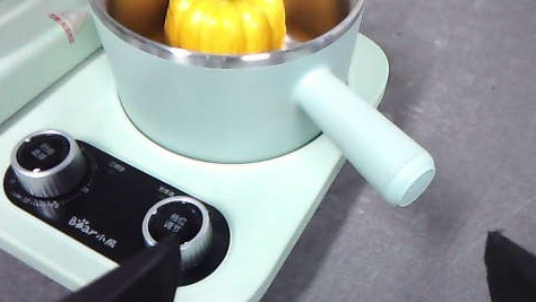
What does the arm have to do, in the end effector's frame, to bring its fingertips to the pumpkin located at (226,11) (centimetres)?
6.7 centimetres left, 2.4 centimetres up, 22.3 centimetres forward
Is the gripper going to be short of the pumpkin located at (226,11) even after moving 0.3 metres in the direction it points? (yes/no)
no
